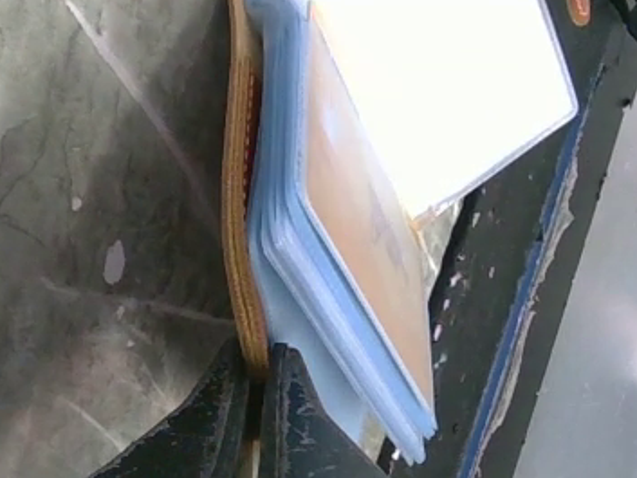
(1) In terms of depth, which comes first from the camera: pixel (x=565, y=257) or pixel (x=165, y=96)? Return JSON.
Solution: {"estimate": "pixel (x=165, y=96)"}
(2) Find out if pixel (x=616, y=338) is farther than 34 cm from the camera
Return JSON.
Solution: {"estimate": true}
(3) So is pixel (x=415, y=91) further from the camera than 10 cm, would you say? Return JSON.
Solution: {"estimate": true}
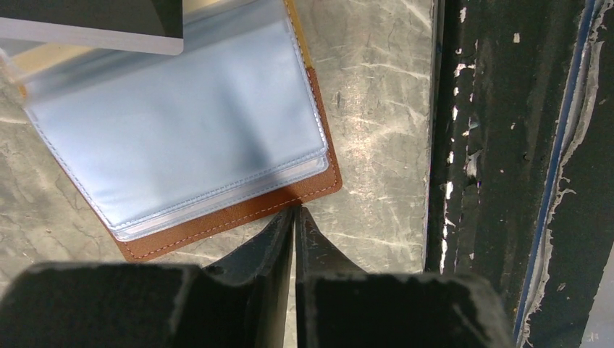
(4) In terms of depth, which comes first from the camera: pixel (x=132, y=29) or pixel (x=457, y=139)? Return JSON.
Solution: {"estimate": "pixel (x=132, y=29)"}
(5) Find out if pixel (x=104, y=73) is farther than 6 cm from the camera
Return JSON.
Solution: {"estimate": true}
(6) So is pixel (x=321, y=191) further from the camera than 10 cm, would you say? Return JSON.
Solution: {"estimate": true}
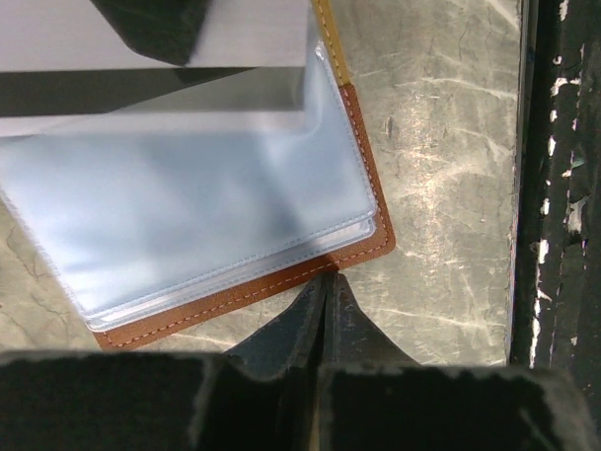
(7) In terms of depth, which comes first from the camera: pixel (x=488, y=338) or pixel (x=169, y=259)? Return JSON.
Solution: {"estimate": "pixel (x=169, y=259)"}
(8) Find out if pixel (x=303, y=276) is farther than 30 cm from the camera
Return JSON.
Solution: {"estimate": false}
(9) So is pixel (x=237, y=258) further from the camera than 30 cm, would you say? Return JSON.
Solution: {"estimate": false}
